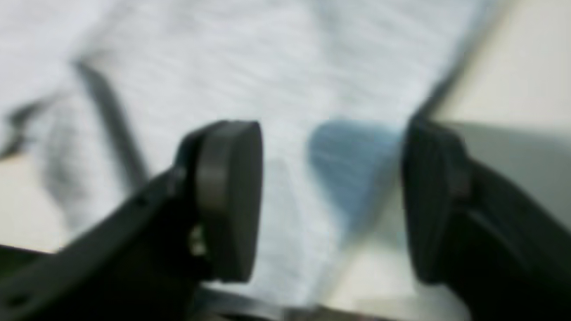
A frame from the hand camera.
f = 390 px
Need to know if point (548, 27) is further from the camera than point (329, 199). no
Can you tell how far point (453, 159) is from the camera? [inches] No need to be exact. 3 inches
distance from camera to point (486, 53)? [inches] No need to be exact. 4 inches
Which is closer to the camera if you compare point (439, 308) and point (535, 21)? point (535, 21)
